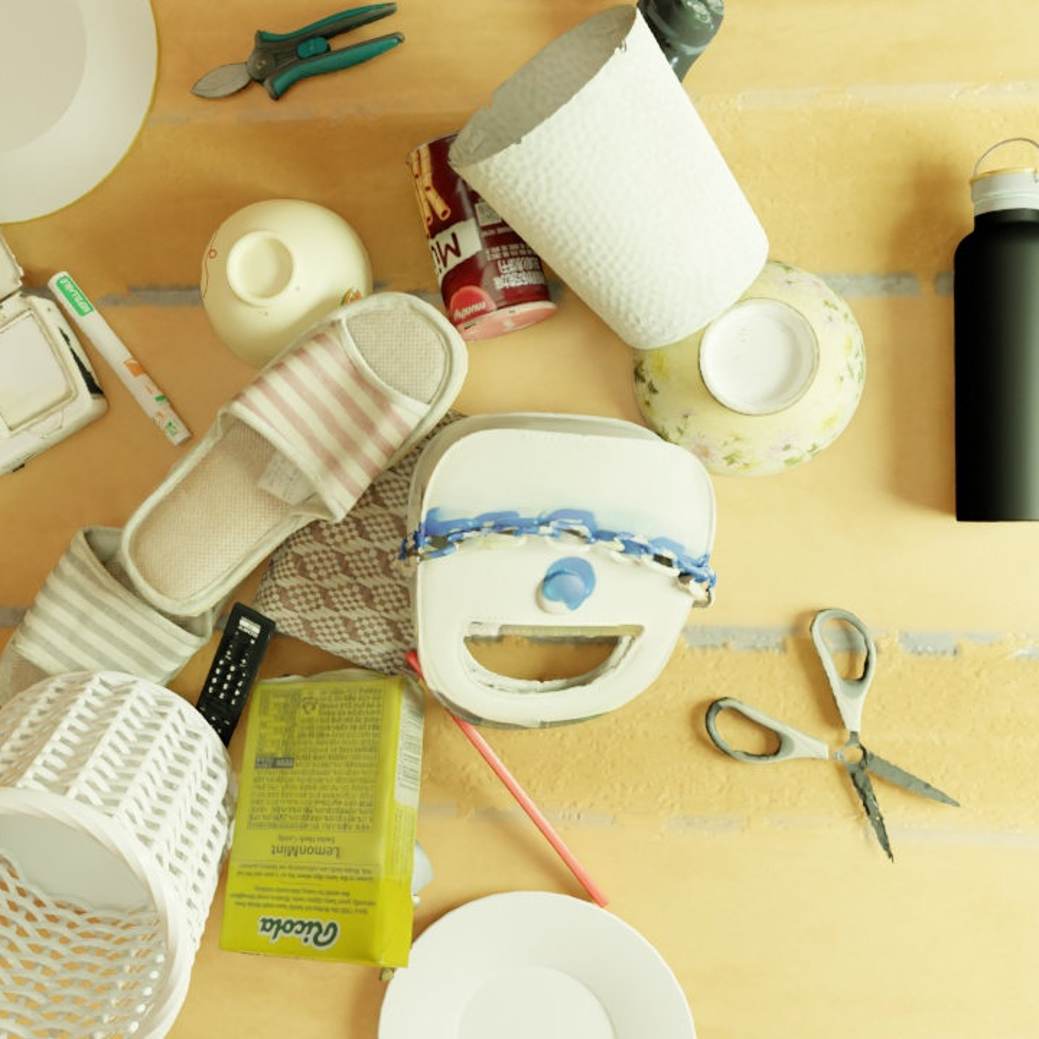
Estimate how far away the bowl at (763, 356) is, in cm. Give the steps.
Edge pixels: (656, 433), (847, 303)
True size across the view ≈ 14.4 cm
Size in the image = √((847 - 656)² + (433 - 303)²) = 231 px
Focal length ≈ 1320 px
Depth = focal length · true size / size in the image = 1320 · 14.4 / 231 = 82.3 cm
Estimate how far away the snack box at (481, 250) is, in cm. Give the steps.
Edge pixels: (448, 134), (506, 335)
True size across the view ≈ 13.3 cm
Size in the image = √((506 - 448)² + (335 - 134)²) = 209 px
Depth = focal length · true size / size in the image = 1320 · 13.3 / 209 = 84.0 cm
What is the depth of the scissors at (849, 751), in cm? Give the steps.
Edge pixels: (809, 629), (960, 806)
True size across the view ≈ 14.8 cm
Size in the image = √((960 - 809)² + (806 - 629)²) = 233 px
Depth = focal length · true size / size in the image = 1320 · 14.8 / 233 = 83.8 cm
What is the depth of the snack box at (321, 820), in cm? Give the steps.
Edge pixels: (348, 671), (314, 960)
True size across the view ≈ 18.5 cm
Size in the image = √((348 - 314)² + (960 - 671)²) = 291 px
Depth = focal length · true size / size in the image = 1320 · 18.5 / 291 = 83.9 cm
